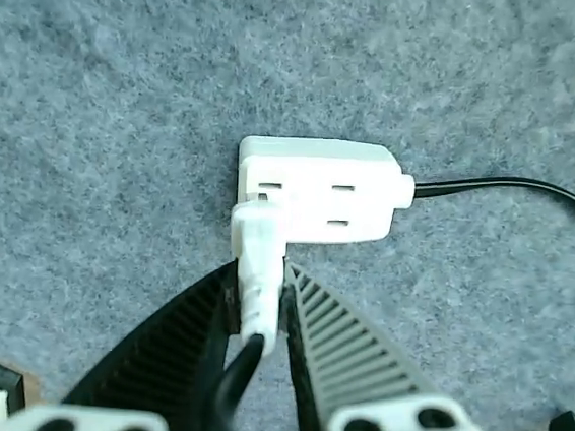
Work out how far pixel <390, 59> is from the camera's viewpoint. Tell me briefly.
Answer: I'd estimate 145 millimetres.
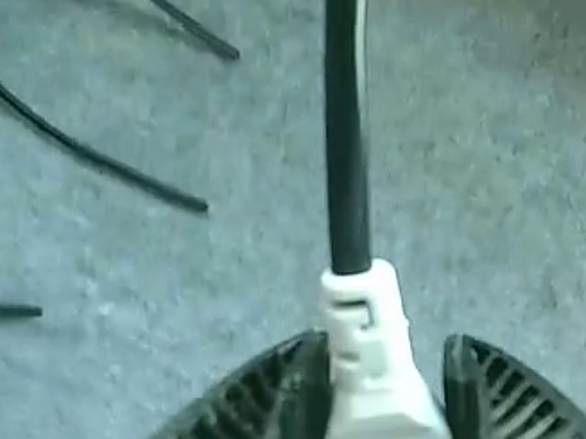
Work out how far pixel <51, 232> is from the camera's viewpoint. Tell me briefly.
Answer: I'd estimate 293 millimetres.
